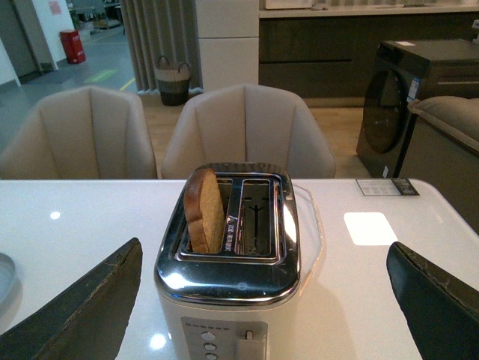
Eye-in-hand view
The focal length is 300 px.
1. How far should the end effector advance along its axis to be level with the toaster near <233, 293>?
4.2 inches
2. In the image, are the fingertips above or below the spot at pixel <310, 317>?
Above
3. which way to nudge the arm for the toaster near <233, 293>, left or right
Left
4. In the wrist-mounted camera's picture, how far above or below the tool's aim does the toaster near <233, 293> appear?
Down by 5.9 inches
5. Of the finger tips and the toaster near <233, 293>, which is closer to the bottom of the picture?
The toaster near <233, 293>
